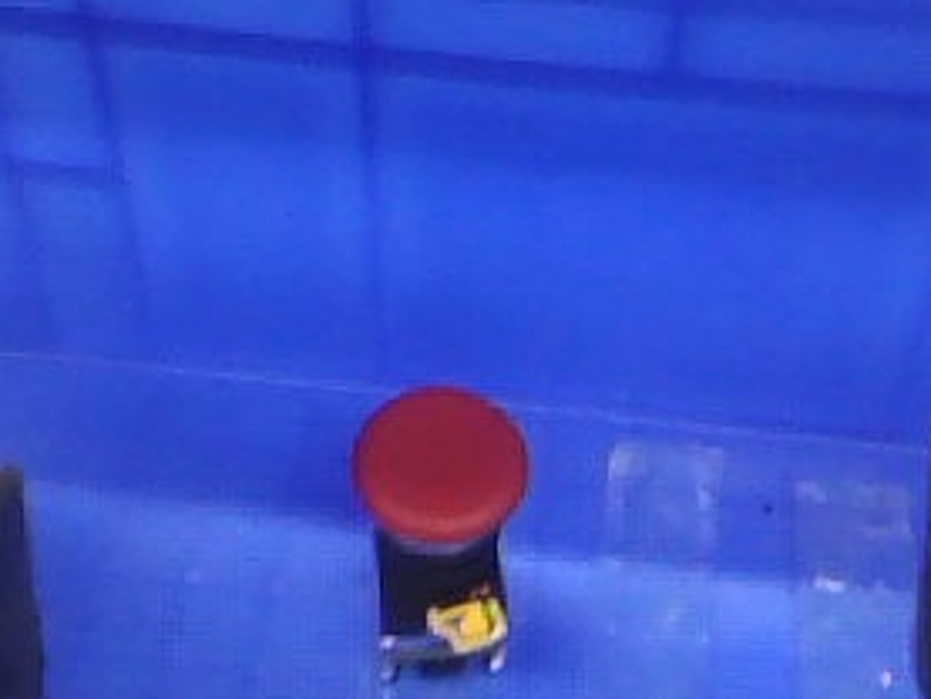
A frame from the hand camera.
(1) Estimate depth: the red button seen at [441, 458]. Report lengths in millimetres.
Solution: Close to 355 mm.
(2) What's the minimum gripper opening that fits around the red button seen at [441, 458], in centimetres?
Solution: Probably around 3.8 cm.
